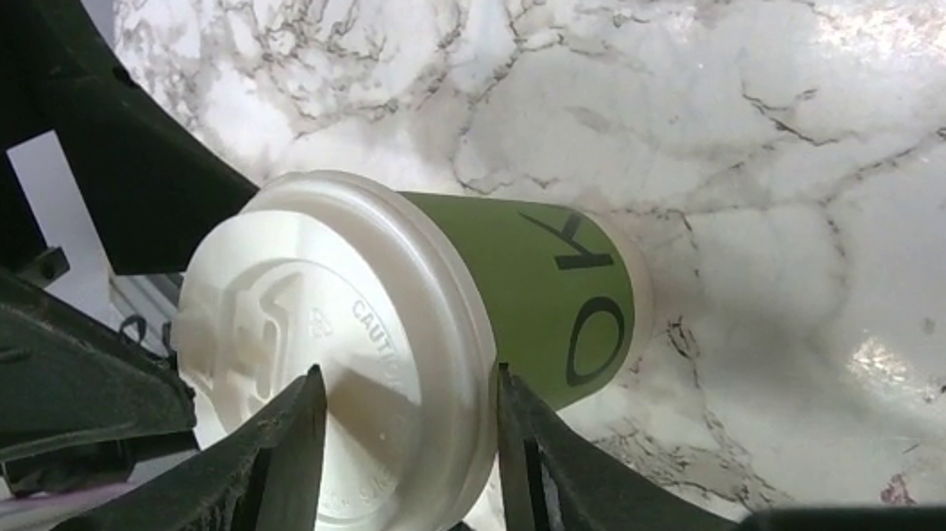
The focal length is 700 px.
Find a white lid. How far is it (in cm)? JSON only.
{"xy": [333, 274], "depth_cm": 14.5}
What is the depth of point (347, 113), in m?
0.35
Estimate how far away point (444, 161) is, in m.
0.30
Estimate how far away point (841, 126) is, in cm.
17.5
